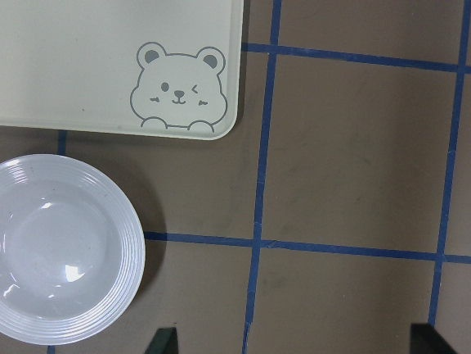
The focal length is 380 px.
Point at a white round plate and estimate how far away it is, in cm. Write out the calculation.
Position in the image: (74, 245)
Edges: (72, 159), (72, 342)
Size in pixels = 342 - 159 = 183 px
Actual size ≈ 21.6 cm
Depth = focal length * actual size / size in pixels = 380 * 21.6 / 183 = 44.9 cm
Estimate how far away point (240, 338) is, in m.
0.490
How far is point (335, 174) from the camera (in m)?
0.480
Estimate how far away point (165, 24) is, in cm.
45.3
